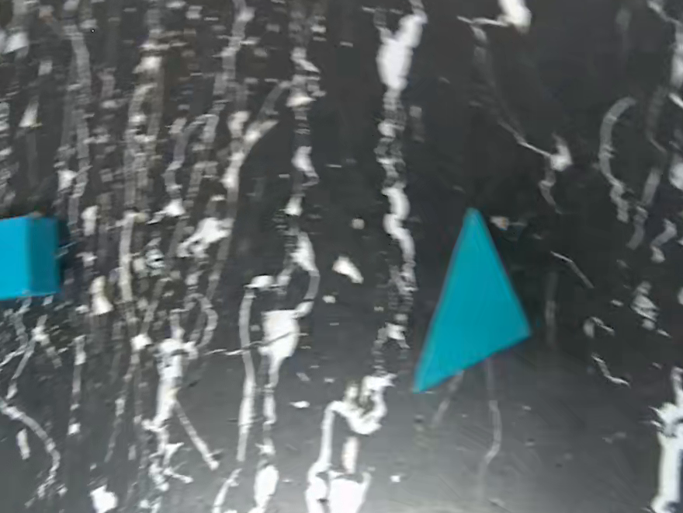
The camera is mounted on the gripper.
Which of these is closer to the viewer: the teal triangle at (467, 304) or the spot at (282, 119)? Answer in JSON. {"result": "teal triangle at (467, 304)"}
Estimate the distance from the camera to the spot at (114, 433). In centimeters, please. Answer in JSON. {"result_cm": 23.6}
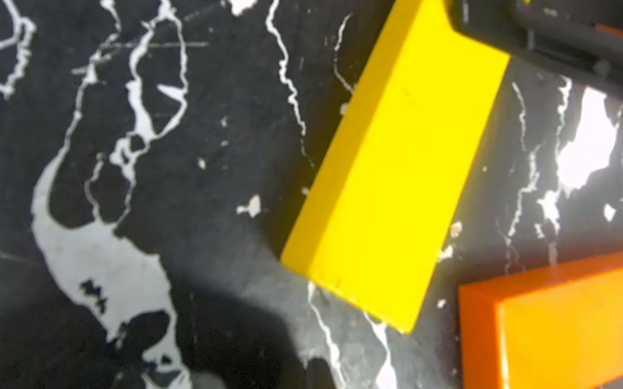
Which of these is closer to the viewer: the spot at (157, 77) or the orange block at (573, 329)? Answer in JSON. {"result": "spot at (157, 77)"}
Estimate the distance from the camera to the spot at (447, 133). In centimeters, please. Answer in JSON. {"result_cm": 10.4}
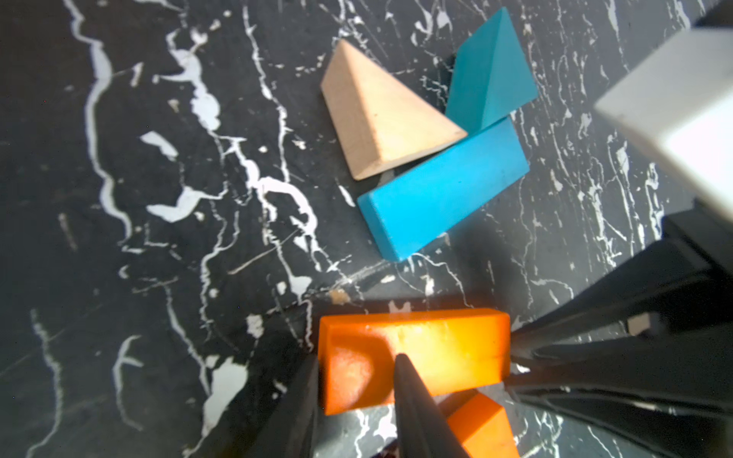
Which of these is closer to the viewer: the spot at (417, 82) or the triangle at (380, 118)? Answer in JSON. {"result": "triangle at (380, 118)"}
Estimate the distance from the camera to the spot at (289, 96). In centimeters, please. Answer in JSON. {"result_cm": 10.6}
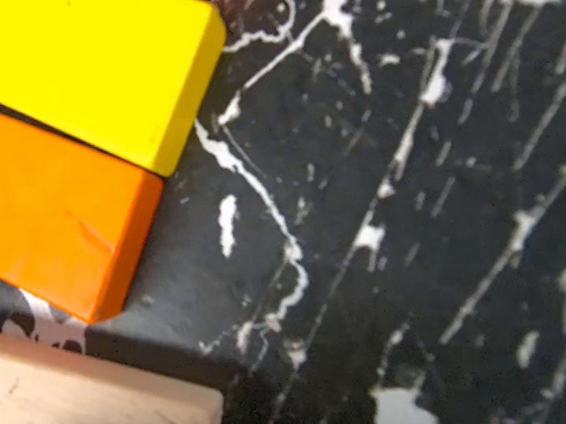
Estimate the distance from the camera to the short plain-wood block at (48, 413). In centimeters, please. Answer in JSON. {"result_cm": 8.7}
